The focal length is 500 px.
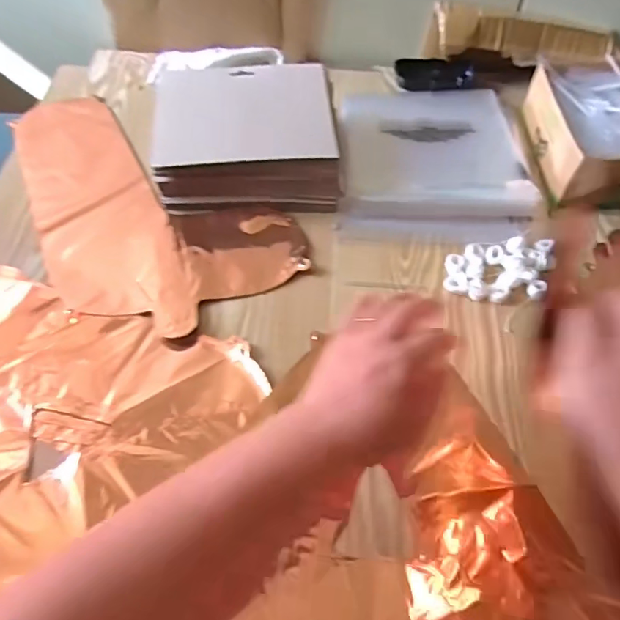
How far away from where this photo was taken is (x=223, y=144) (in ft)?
1.79

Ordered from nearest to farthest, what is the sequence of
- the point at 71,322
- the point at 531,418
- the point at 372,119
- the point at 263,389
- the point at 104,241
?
the point at 531,418 → the point at 263,389 → the point at 71,322 → the point at 104,241 → the point at 372,119

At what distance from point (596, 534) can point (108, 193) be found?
1.905 ft

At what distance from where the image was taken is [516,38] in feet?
2.26

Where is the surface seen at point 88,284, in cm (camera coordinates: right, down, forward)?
(-22.3, -2.5, 50.8)

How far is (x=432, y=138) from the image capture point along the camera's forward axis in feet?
2.06

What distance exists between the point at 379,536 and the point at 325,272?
25.6cm

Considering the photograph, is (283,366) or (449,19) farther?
(449,19)

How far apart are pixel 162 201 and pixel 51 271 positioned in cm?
14.0

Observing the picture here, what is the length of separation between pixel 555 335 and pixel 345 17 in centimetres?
58.7

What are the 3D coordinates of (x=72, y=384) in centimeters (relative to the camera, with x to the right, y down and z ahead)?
(-21.4, 6.7, 45.6)

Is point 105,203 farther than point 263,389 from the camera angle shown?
Yes

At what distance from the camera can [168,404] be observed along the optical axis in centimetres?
44.3

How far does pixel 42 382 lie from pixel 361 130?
0.47 metres

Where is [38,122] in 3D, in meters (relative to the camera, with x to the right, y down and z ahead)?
(-0.355, -0.245, 0.659)

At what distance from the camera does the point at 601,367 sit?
0.885 feet

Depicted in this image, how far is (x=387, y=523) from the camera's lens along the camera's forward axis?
386mm

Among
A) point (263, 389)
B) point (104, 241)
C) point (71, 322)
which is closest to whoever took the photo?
point (263, 389)

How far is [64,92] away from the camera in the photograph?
0.71 m

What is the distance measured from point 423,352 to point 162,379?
0.802 feet

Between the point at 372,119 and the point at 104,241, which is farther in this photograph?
the point at 372,119

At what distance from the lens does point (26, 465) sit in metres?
0.41

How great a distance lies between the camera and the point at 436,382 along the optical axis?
34.3 centimetres
